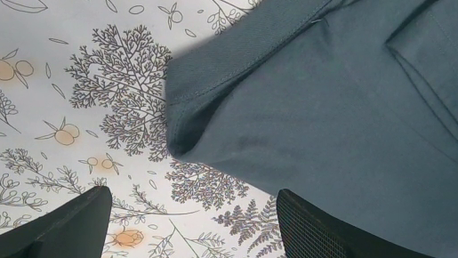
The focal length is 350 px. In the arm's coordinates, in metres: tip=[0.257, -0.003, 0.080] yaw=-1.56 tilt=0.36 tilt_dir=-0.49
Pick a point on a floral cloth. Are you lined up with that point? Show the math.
Floral cloth: pixel (50, 36)
Spot straight below the gripper: (173, 127)
Offset right in the image ~ -0.058 m
Offset up in the image ~ 0.054 m
Image right, in the arm's axes = (cos(yaw), sin(yaw)) = (cos(-1.56), sin(-1.56)) = (0.011, -1.000)
Image up, in the arm's axes = (-sin(yaw), cos(yaw)) = (1.000, 0.011)
Move = offset right * image right + offset up * image up = -0.058 * (0.011, -1.000) + 0.054 * (1.000, 0.011) = (0.053, 0.059) m
Goal = tip + move = (0.257, -0.003) + (0.053, 0.059) = (0.310, 0.056) m
Length of the move = sqrt(0.053**2 + 0.059**2) = 0.079 m
Lined up (within 0.02 m)? 0.079 >= 0.02, so no
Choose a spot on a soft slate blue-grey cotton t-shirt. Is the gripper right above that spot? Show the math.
Soft slate blue-grey cotton t-shirt: pixel (341, 95)
Spot straight below the gripper: (173, 127)
Offset right in the image ~ 0.097 m
Offset up in the image ~ 0.017 m
Image right, in the arm's axes = (cos(yaw), sin(yaw)) = (cos(-1.56), sin(-1.56)) = (0.011, -1.000)
Image up, in the arm's axes = (-sin(yaw), cos(yaw)) = (1.000, 0.011)
Move = offset right * image right + offset up * image up = 0.097 * (0.011, -1.000) + 0.017 * (1.000, 0.011) = (0.018, -0.097) m
Goal = tip + move = (0.257, -0.003) + (0.018, -0.097) = (0.275, -0.100) m
Length of the move = sqrt(0.018**2 + (-0.097)**2) = 0.099 m
Lined up (within 0.02 m)? 0.099 >= 0.02, so no
